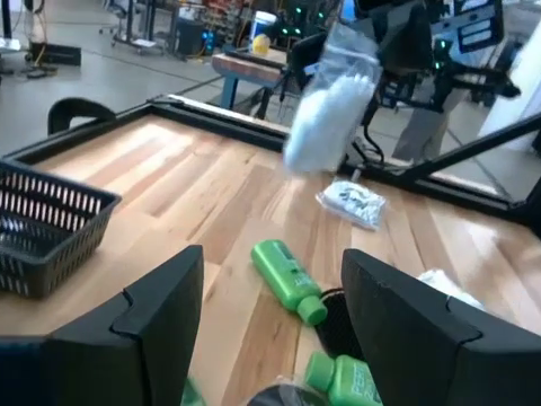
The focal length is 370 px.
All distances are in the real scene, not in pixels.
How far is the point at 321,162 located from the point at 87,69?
175.30 inches

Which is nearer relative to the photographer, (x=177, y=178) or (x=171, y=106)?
(x=177, y=178)

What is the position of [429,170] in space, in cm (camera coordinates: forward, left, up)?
(66.8, -27.9, 5.6)

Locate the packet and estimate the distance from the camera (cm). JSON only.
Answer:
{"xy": [330, 95], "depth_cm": 25.1}

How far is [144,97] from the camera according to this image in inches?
138.58

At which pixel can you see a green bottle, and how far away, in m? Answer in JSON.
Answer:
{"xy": [285, 277], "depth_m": 0.338}

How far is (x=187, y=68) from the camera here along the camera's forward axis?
4483 mm

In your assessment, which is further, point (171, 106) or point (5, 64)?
point (5, 64)

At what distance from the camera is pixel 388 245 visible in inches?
19.31

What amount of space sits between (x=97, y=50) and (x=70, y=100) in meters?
4.91

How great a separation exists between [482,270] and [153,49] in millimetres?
5130

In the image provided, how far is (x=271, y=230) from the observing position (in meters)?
0.45

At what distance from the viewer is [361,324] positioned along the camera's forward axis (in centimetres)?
9.3

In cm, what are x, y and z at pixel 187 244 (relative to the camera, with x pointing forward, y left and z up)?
(38.3, 8.9, -4.4)

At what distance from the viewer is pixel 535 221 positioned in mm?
657

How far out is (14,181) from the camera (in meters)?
0.33

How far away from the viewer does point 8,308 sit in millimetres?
255

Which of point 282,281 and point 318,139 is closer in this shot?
point 318,139
